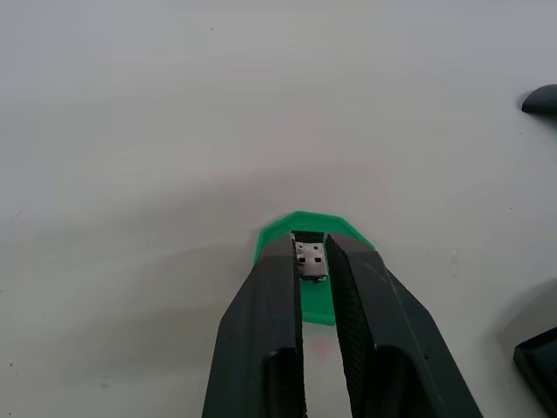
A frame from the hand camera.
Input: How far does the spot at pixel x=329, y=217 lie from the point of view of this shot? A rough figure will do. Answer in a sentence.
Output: It's about 149 millimeters away.
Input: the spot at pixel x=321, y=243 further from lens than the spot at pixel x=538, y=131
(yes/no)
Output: No.
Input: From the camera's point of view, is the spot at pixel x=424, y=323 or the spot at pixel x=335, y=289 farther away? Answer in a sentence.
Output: The spot at pixel x=335, y=289 is the more distant one.
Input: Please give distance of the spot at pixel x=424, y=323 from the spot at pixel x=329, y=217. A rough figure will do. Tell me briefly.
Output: Around 87 millimeters.
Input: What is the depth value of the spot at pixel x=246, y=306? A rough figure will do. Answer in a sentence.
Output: It's 67 millimeters away.
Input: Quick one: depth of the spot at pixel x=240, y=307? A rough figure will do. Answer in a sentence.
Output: It's about 67 millimeters away.
